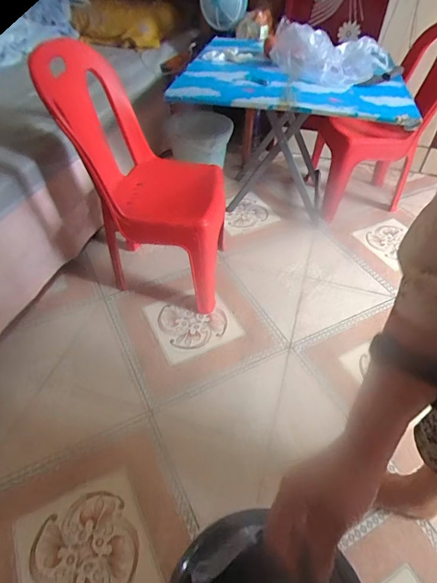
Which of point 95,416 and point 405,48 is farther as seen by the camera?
point 405,48

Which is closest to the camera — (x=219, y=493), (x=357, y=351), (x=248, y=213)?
(x=219, y=493)

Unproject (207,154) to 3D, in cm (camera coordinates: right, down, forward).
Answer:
(-4.8, -59.1, 157.6)

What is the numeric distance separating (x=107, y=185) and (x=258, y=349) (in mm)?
661

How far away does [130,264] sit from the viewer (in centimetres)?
134.3

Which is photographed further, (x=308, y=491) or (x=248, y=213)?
(x=248, y=213)

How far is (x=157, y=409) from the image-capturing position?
3.049 ft

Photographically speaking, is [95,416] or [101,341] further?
[101,341]

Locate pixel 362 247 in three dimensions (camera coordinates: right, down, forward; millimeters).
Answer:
(558, -172, 1418)

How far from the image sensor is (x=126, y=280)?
118.9 centimetres

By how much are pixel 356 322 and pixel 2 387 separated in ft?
3.314

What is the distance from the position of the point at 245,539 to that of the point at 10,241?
0.918m

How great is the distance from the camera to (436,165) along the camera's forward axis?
6.158 feet

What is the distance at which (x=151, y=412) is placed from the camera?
3.030ft

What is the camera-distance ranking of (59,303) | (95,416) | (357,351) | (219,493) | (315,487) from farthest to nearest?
(59,303) > (357,351) > (95,416) > (219,493) > (315,487)

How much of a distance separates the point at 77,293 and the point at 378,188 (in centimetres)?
142.0

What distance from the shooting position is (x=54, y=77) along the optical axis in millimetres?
873

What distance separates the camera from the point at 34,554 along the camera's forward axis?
736 mm

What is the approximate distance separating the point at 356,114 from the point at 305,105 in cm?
14.0

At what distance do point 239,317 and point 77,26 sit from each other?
153.3 cm

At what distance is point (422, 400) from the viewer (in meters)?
0.319

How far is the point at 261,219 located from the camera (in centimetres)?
147.9

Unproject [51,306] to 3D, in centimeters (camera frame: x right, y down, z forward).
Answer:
(-51.5, 4.7, 114.7)
